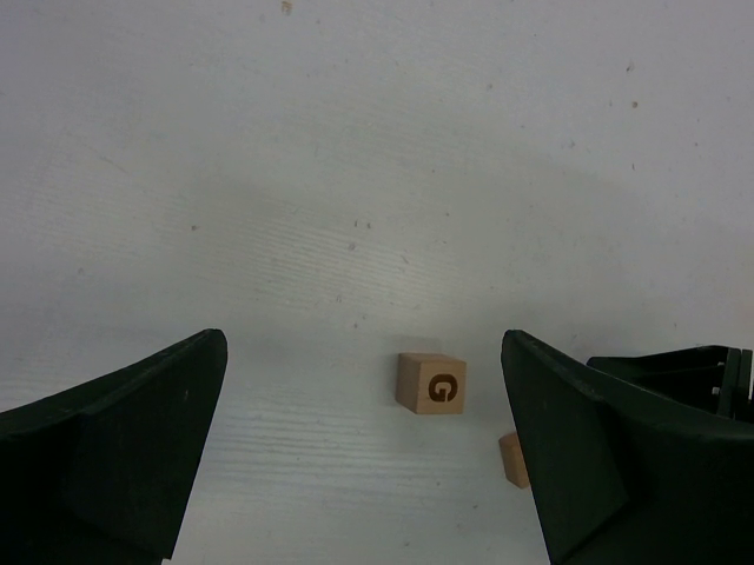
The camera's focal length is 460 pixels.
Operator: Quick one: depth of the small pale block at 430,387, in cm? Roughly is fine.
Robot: Approximately 25 centimetres.
